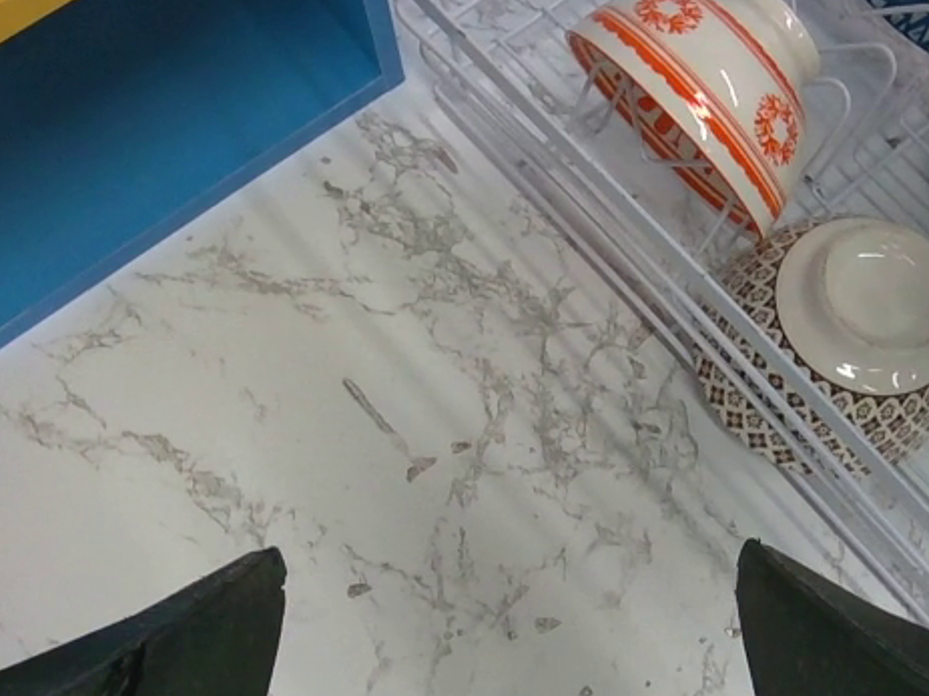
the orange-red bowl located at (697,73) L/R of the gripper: right
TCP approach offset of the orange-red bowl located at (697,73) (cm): 19
